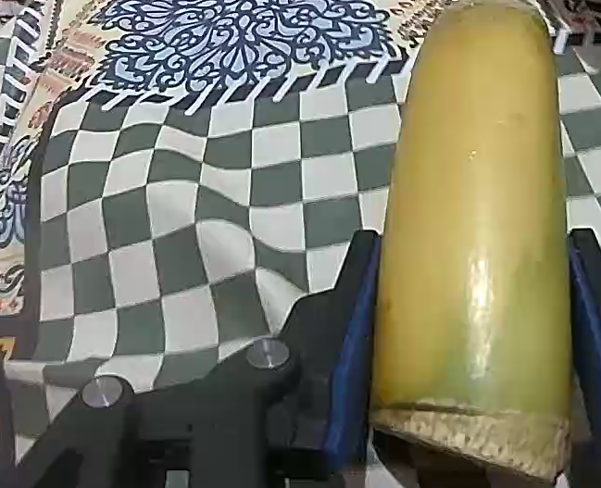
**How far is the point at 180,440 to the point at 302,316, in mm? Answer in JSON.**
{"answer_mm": 31}

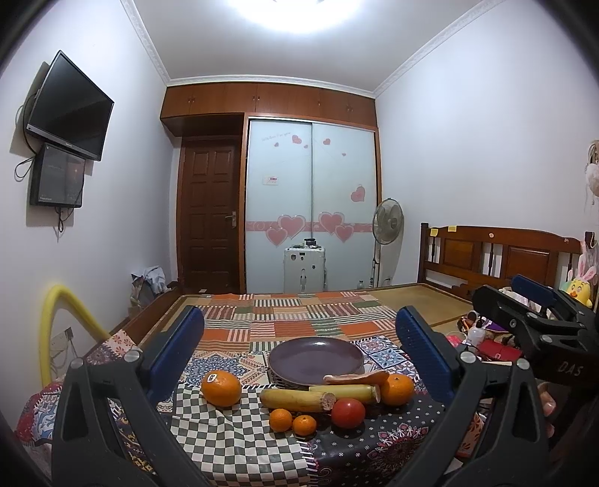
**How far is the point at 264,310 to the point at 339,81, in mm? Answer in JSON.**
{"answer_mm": 2581}

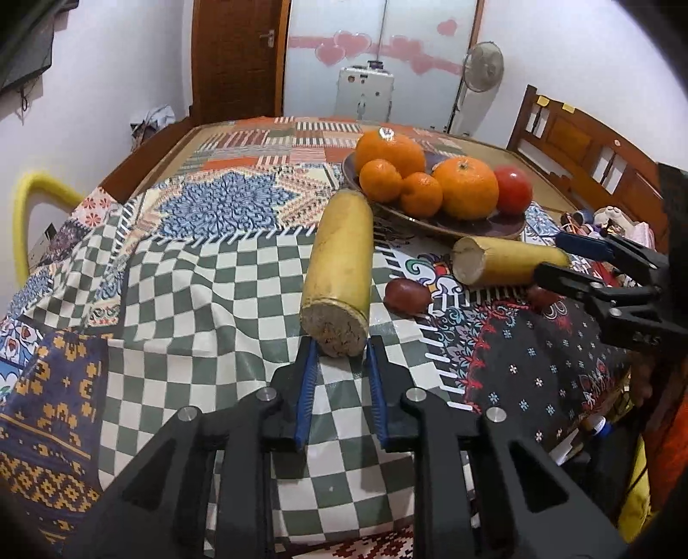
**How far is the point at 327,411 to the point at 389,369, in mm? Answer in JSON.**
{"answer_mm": 39}

